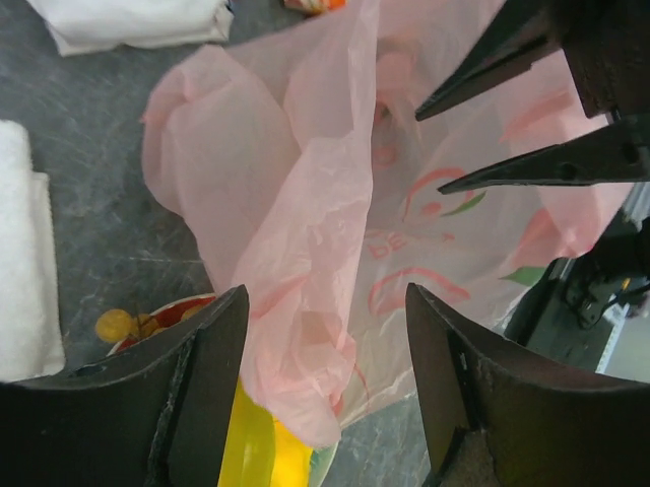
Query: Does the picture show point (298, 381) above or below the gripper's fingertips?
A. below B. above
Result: A
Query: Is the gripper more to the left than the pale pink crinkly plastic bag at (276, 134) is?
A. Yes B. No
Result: B
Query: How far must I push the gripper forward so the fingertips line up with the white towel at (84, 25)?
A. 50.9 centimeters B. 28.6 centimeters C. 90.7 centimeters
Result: B
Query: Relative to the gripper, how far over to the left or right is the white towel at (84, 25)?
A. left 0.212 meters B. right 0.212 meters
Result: A
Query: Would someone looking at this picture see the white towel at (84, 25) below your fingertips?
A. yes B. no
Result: B
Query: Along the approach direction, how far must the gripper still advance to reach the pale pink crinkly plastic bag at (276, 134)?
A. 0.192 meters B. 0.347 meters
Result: A
